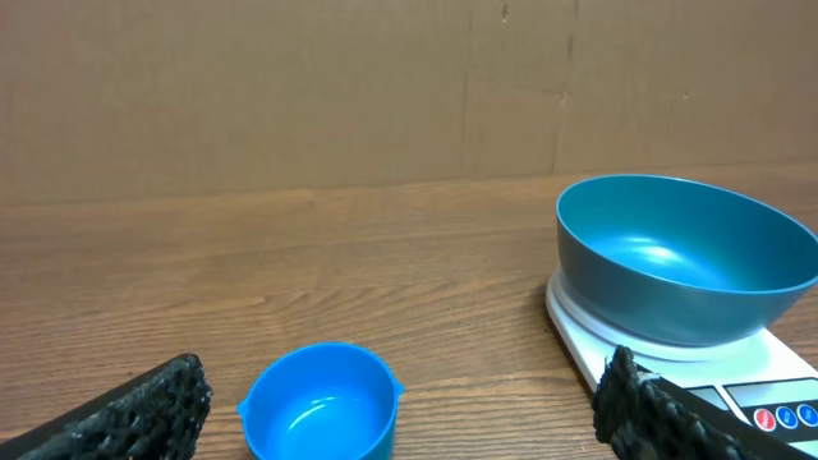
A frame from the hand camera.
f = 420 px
If the gripper were to line up with the small blue scoop located at (320, 403), would it shift left or right? Answer in a sentence.
To grasp the small blue scoop located at (320, 403), the jaws have to slide left.
Work out how far the small blue scoop located at (320, 403) is from the camera's viewpoint. Report lengths in inches. Answer in a sentence.
Relative to the camera, the small blue scoop located at (320, 403) sits at a depth of 11 inches.
how far sideways is the white scale located at (716, 375) from the tool tip
Report lengths in inches. Answer in a sentence.
The left-right offset of the white scale located at (716, 375) with respect to the end effector is 8 inches to the right.
In 3D, how far are the fingertips from the empty blue bowl located at (685, 260) in inches? Answer in a sentence.
The gap from the gripper tips to the empty blue bowl located at (685, 260) is around 14 inches.
How far past the fingertips, in the pointing direction, is the white scale located at (716, 375) in inches? Answer in a sentence.
For the fingertips to be even with the white scale located at (716, 375), the arm must advance 5 inches.
